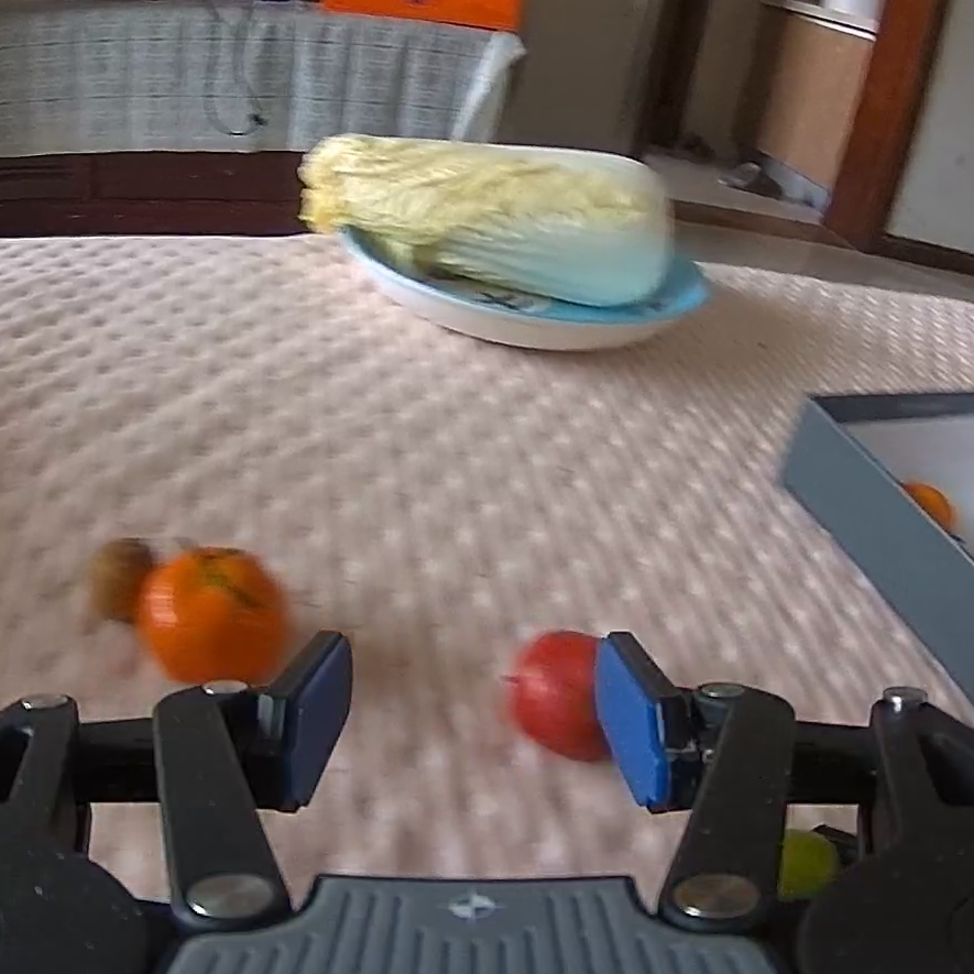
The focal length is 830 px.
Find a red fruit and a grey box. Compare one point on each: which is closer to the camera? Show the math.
Red fruit: at (555, 693), depth ≈ 19.9 cm
Grey box: at (863, 516), depth ≈ 29.1 cm
Compare the depths: 19.9 < 29.1
Answer: red fruit
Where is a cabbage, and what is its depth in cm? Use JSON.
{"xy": [500, 216], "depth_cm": 40.4}
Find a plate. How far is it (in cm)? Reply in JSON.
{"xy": [533, 325], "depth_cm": 37.4}
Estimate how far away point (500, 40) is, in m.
1.527
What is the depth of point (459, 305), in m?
0.372
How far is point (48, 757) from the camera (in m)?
0.076
